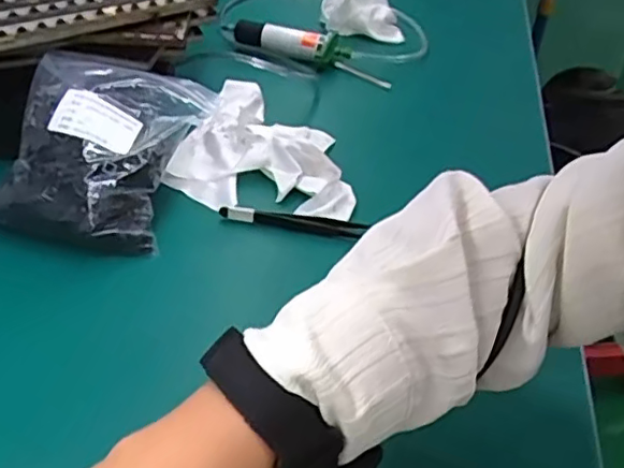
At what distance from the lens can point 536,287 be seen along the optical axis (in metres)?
0.27

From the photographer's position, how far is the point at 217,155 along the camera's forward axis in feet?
1.79

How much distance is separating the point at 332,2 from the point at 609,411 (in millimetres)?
505

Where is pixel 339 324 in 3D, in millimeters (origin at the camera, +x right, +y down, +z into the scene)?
(11, 36, 258)

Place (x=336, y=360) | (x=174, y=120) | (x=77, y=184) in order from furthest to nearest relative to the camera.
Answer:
(x=174, y=120)
(x=77, y=184)
(x=336, y=360)

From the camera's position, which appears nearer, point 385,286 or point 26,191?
point 385,286

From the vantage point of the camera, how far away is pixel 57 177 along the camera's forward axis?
44.8 centimetres

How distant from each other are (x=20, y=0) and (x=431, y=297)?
0.46m

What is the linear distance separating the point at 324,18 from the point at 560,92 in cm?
51.4

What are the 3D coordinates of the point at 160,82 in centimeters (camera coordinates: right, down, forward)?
(-12.0, -12.1, 51.4)

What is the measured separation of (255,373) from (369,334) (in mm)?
47

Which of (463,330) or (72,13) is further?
(72,13)

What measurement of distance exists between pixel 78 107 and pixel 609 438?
18.49 inches

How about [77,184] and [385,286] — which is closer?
[385,286]

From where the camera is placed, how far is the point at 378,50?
2.409ft

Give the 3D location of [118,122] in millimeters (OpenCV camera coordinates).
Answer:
(-142, -82, 476)

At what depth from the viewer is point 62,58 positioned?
0.51 meters

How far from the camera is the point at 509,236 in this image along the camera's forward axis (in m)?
0.27

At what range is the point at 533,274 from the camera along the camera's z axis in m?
0.27

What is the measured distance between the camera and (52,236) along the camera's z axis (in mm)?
459

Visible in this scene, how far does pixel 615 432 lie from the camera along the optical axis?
1.641 feet

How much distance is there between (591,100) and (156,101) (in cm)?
86.0

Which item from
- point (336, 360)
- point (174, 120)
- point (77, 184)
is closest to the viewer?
point (336, 360)
